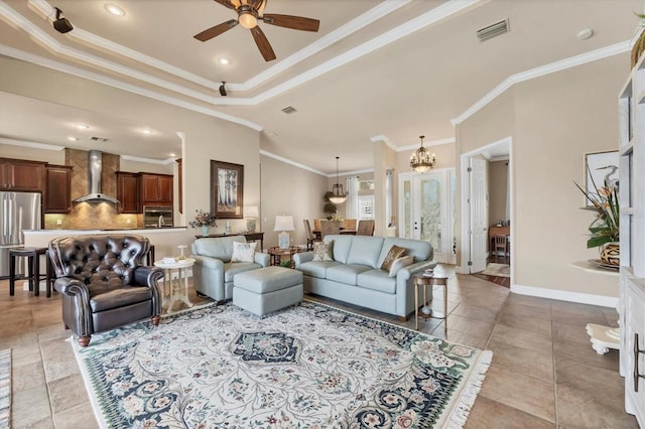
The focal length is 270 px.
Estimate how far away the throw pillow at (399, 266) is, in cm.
328.9
